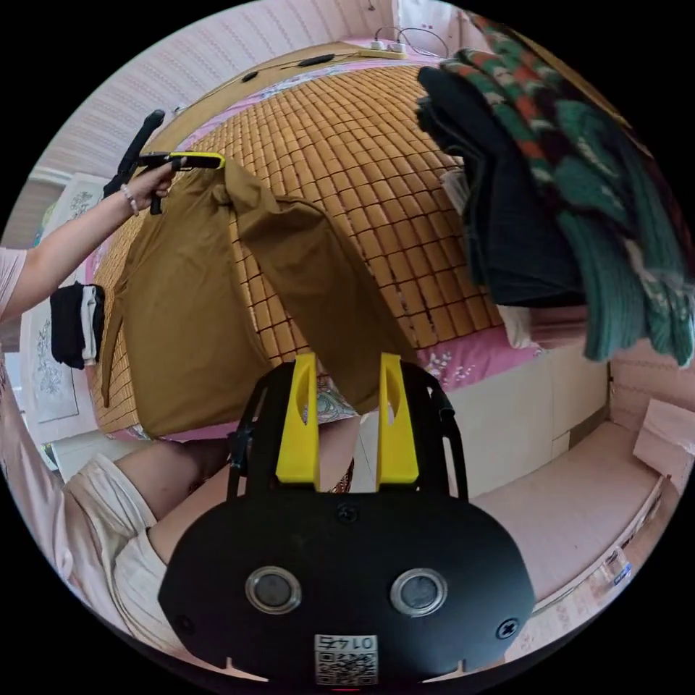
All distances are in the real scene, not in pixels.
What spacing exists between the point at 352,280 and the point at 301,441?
18.2 centimetres

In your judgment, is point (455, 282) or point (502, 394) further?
point (502, 394)

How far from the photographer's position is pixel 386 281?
205mm

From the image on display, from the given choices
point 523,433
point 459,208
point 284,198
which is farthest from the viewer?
point 523,433

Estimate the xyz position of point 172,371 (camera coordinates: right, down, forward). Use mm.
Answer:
(-297, 26, 263)

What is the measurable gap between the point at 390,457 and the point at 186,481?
1.691ft

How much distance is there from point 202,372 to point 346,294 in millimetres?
234

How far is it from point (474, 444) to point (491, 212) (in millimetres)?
799

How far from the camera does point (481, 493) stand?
2.069 feet

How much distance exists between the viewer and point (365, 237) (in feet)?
0.674

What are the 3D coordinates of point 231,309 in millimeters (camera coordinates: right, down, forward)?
(-156, -61, 238)

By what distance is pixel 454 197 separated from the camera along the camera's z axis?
0.172m

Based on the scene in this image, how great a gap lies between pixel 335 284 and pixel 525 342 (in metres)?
0.218

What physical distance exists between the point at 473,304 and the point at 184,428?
0.458 meters

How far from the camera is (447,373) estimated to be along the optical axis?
205 mm

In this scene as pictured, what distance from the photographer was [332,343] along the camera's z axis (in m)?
0.218

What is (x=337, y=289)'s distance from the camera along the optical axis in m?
0.214

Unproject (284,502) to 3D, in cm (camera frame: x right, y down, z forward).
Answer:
(-1.8, 4.1, 4.5)

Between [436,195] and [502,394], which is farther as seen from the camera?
[502,394]

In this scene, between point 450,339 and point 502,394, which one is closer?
point 450,339

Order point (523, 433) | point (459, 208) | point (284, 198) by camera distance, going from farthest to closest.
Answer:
point (523, 433) → point (284, 198) → point (459, 208)

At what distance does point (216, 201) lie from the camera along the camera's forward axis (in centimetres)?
24.4

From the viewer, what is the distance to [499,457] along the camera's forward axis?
24.22 inches
